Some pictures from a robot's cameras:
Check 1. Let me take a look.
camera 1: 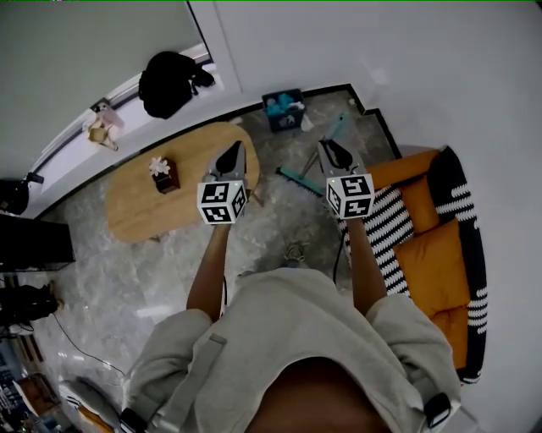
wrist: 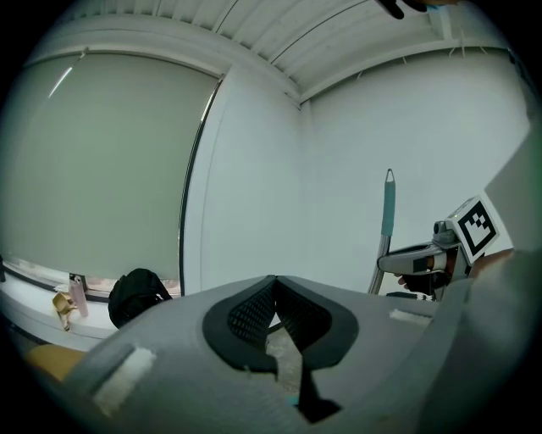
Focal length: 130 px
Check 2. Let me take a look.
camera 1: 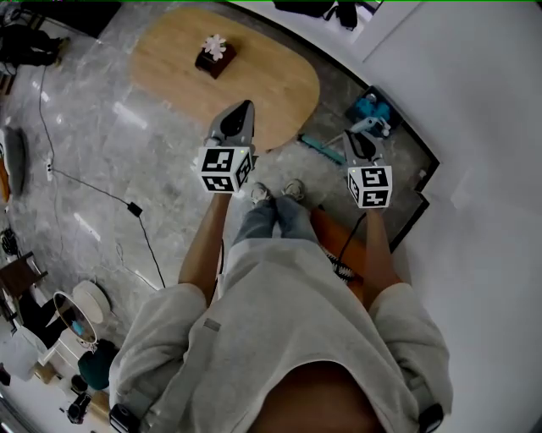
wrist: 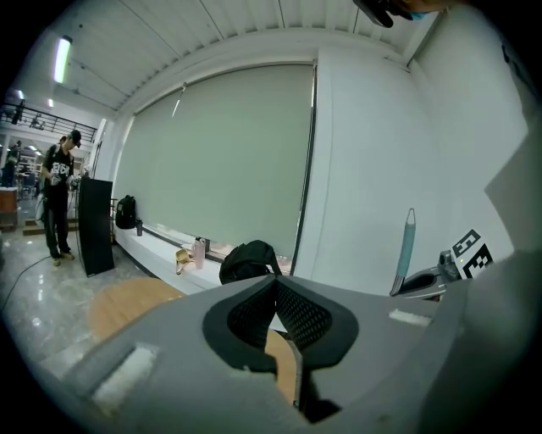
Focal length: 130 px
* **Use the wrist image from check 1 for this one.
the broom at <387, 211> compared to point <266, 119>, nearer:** broom at <387, 211>
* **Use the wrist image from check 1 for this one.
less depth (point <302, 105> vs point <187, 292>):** point <187, 292>
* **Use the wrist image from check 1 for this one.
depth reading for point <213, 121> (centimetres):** 73
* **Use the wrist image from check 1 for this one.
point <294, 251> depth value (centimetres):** 122
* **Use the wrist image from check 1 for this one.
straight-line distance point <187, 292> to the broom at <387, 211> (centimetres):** 95
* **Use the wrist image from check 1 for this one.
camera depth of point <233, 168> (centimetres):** 84
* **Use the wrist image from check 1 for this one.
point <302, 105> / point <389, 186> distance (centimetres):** 187
